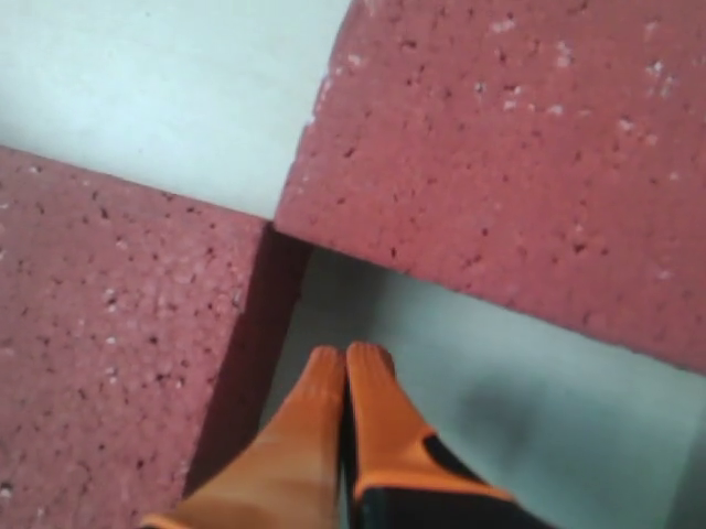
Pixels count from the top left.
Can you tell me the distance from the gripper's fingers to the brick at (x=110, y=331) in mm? 54
